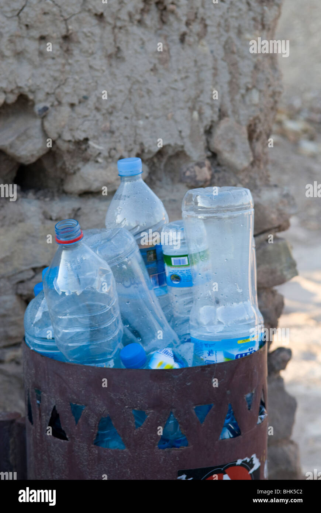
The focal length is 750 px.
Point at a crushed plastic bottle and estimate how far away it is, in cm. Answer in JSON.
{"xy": [82, 301], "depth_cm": 94.0}
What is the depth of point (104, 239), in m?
1.021
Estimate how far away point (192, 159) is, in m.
1.321
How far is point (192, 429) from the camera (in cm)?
89.1
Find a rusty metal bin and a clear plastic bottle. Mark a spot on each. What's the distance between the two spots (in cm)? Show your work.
Rusty metal bin: pixel (156, 406), depth ≈ 88.1 cm
Clear plastic bottle: pixel (222, 273), depth ≈ 101.9 cm
Gap across the image ≈ 17.8 cm
Depth gap = 101.9 − 88.1 = 13.8 cm
Straight-line distance = √(gap across the image² + depth gap²) = √(17.8² + 13.8²) = 22.5 cm
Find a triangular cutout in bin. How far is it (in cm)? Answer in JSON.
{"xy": [172, 435], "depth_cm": 92.1}
